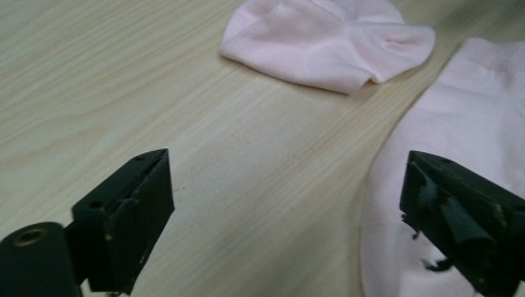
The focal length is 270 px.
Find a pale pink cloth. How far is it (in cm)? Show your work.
Position in the image: (328, 45)
Edges: (221, 46), (432, 46)
Span in the image = 432 - 221 = 211 px
Actual span ~ 13.7 cm
Distance = focal length * actual span / span in the image = 270 * 13.7 / 211 = 17.5 cm
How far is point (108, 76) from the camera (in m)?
0.17
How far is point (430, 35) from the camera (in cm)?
17.4
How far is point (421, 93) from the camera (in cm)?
16.6
